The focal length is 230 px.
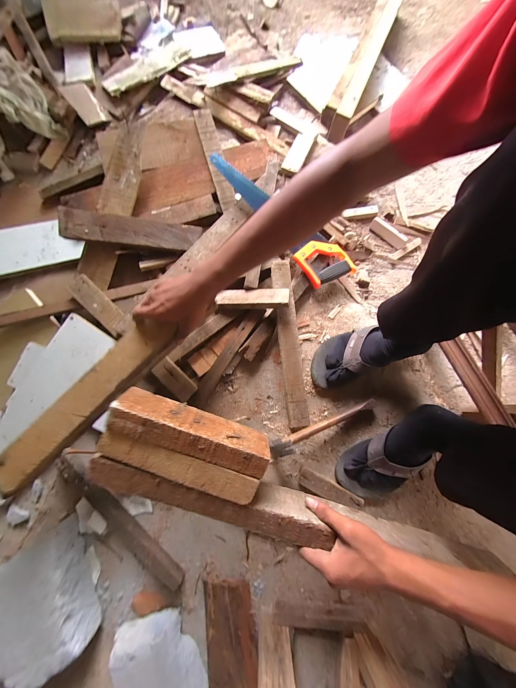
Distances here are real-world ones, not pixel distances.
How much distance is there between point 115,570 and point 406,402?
2.359ft

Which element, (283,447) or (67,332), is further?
(67,332)

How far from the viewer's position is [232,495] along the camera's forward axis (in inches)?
12.05

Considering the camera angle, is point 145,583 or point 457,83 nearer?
point 457,83

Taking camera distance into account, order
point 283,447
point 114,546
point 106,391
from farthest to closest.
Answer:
point 114,546
point 283,447
point 106,391

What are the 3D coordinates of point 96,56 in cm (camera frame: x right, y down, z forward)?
(-49.9, -88.8, 71.9)

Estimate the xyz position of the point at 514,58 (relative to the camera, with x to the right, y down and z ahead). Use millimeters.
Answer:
(162, -180, 147)

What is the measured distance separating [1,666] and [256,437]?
59.4 cm

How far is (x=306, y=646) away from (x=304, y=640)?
12 millimetres

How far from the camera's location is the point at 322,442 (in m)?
0.522

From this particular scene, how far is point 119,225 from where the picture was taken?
54.4cm

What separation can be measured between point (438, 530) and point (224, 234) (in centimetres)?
79.6

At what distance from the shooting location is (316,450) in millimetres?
518

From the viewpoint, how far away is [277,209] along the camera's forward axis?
0.305 m

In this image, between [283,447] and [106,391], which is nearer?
[106,391]

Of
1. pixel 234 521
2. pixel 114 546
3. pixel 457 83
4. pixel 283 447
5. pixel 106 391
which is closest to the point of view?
pixel 457 83

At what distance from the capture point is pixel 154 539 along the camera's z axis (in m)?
0.477

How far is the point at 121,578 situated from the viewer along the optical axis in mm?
470

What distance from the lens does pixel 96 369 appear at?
401 mm

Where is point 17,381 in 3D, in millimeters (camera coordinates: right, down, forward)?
(-524, 82, 506)

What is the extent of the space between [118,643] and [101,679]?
121mm

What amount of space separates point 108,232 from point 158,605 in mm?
788

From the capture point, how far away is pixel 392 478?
46.5 cm
